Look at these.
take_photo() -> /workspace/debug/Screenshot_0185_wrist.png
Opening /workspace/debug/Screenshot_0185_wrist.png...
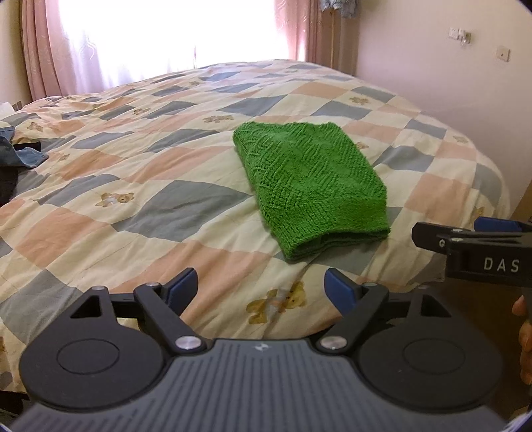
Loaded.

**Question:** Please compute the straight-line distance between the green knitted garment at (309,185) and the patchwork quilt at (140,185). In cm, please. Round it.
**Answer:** 30 centimetres

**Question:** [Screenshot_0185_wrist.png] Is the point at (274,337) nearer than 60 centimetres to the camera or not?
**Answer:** Yes

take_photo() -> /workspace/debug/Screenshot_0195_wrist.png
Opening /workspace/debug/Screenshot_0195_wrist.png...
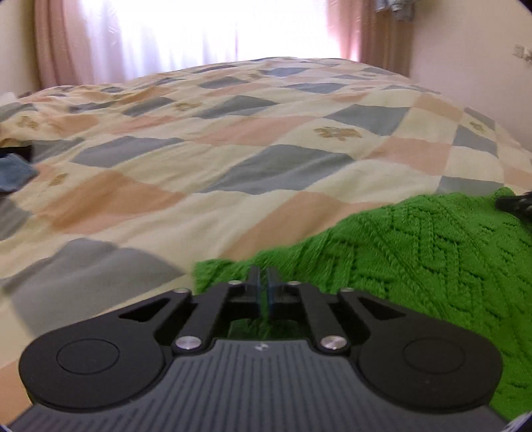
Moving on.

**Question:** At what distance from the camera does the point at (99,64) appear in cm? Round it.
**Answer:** 121 centimetres

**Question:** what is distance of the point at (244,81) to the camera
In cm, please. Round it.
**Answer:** 71 centimetres

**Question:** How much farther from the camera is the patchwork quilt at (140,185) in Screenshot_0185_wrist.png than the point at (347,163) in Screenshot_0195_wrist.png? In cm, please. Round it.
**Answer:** 10 centimetres

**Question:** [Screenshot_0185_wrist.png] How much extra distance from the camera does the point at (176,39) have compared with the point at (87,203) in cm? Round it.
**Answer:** 120 centimetres

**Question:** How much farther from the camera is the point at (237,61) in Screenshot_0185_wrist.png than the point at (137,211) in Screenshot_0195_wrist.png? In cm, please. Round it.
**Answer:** 162 centimetres

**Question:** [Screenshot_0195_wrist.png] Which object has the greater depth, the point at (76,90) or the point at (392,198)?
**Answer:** The point at (76,90)

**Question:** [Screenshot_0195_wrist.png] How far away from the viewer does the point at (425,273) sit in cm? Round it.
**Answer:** 14 centimetres

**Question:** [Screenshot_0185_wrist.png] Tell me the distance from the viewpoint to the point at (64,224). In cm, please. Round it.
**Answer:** 33 centimetres

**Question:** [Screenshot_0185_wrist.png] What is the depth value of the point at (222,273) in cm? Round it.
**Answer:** 29 centimetres

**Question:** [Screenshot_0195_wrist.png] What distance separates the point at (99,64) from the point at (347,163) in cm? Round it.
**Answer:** 180 centimetres

